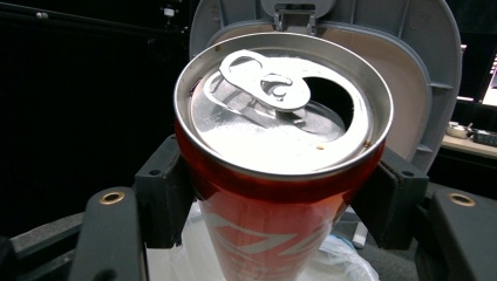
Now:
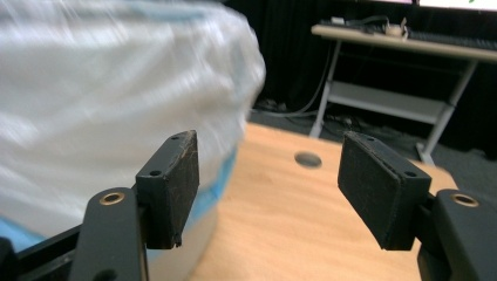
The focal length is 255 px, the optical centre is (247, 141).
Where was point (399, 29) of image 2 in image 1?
[464, 131]
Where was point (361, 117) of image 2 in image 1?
hidden
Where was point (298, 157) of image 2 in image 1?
out of view
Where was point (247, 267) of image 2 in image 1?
out of view
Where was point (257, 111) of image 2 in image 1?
hidden
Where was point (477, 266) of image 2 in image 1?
on the gripper
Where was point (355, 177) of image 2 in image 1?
on the gripper
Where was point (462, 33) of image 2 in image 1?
out of view
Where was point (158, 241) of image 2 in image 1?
on the gripper
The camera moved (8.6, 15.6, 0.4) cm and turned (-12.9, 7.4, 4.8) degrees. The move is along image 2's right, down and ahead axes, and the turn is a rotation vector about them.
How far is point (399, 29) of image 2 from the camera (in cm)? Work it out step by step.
In image 1: (464, 131)
Lens distortion: small
Corrected for the turn = (464, 131) rotated by (12.9, -7.4, -4.8) degrees = (416, 60)
Disparity in y = 60 − 29 = 31 px
Pixels from centre = 60 − 141 = -81 px
Depth = (focal length × move down − pixels from centre × move ahead) ÷ disparity = (255 × 15.6 − (-81) × 0.4) ÷ 31 = (3978 − (-32.4)) ÷ 31 = 4010.4 ÷ 31 = 129.4 cm
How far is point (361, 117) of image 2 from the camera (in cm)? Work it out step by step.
In image 1: hidden, so can't triangulate
Estimated depth ≈ 202.1 cm
